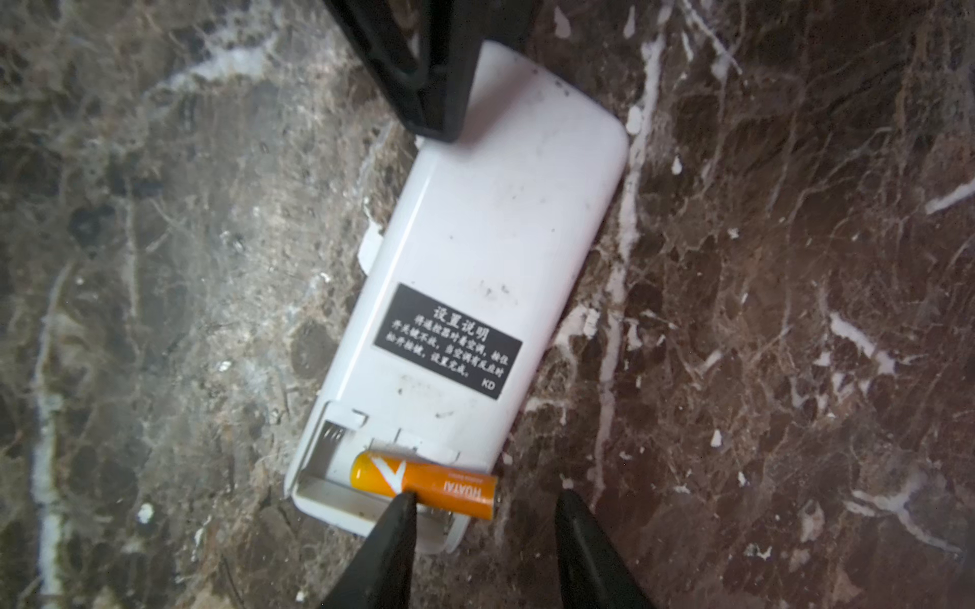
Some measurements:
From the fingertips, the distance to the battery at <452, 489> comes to 10 mm.
